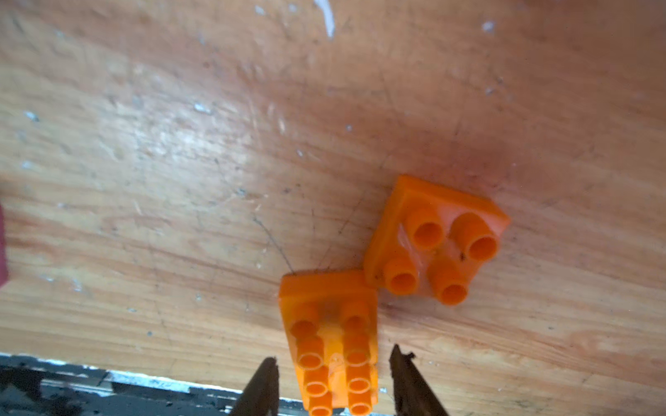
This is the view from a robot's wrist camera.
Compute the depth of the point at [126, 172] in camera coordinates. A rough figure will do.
About 8 centimetres
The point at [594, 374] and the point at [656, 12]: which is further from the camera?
The point at [594, 374]
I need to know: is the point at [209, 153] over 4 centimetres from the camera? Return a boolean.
True
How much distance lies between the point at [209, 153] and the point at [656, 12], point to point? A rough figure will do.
About 11 centimetres
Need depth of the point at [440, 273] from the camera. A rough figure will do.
About 8 centimetres
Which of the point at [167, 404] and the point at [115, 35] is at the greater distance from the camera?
The point at [167, 404]
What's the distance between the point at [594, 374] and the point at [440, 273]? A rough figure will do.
About 12 centimetres
